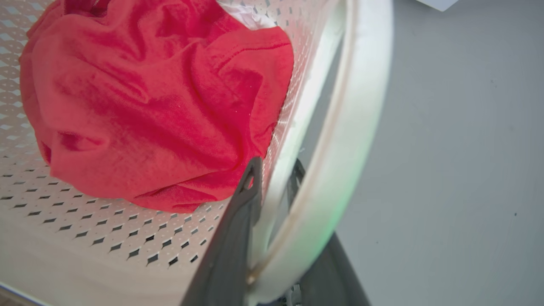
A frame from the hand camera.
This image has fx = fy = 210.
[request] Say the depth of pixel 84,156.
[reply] Estimated at 6.7 inches.
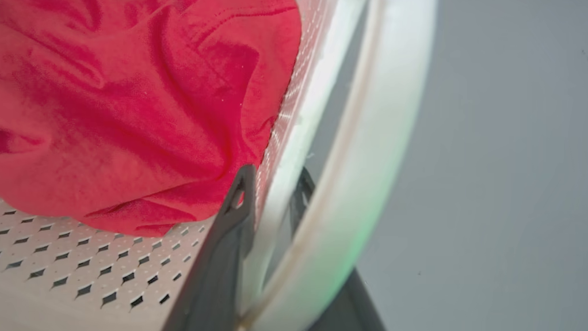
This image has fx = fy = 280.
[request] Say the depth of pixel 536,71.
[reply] Estimated at 17.6 inches.
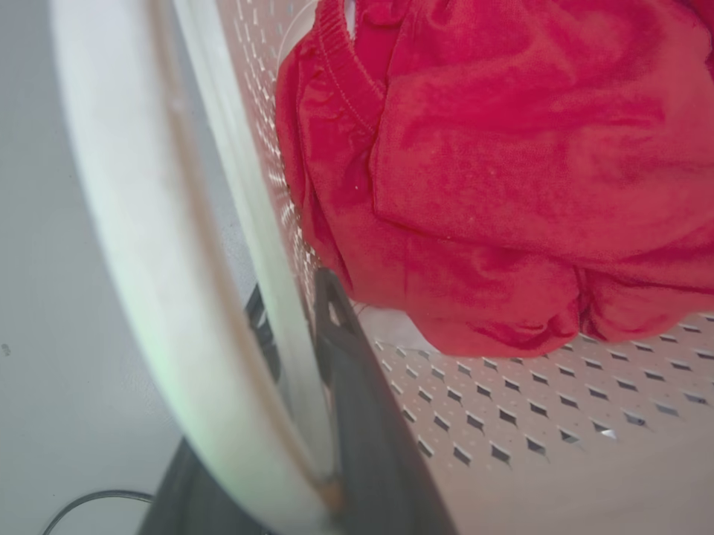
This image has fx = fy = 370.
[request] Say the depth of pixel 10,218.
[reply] Estimated at 14.2 inches.
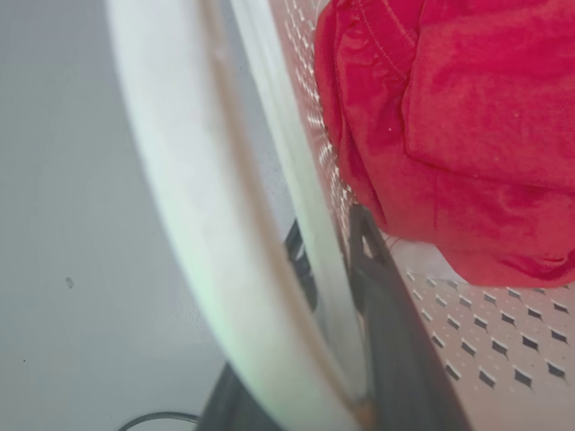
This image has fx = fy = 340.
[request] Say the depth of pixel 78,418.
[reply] Estimated at 17.2 inches.
